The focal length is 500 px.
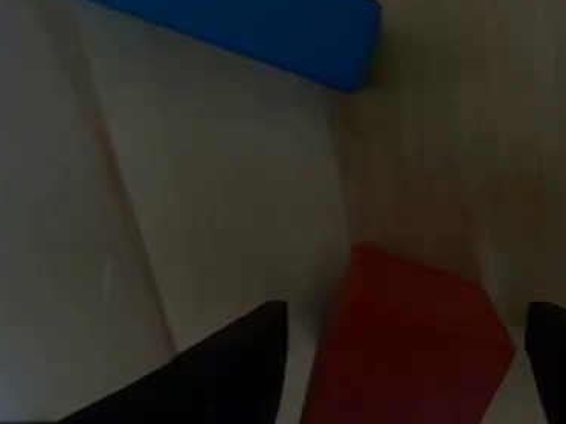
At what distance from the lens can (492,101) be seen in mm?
97

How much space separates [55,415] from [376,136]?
10.8 centimetres

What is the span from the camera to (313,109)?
104mm

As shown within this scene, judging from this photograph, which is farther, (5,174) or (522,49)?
(5,174)

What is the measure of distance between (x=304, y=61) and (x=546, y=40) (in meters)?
0.053

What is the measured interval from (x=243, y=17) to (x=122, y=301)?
7.6 centimetres

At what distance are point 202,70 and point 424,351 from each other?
71 mm

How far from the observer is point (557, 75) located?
9.3 centimetres

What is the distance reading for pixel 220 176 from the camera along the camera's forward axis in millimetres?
111

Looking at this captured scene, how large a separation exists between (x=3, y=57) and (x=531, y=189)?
0.113 meters

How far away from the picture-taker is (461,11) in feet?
0.308

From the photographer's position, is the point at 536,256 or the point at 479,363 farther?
the point at 536,256

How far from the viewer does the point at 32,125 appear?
0.116m

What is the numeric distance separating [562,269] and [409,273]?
0.118 feet

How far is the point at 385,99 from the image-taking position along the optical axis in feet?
0.330

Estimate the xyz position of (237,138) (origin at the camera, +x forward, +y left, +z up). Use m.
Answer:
(0.108, 0.009, 0.015)

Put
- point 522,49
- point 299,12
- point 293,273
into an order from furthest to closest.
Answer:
point 293,273 → point 522,49 → point 299,12

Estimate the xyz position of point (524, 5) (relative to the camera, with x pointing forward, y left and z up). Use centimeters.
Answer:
(9.1, -4.7, 4.0)

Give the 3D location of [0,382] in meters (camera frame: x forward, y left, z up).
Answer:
(0.134, 0.070, -0.043)

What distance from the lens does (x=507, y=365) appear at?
0.080 meters

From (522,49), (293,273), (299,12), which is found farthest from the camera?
(293,273)

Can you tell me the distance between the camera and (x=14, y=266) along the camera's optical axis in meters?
0.125
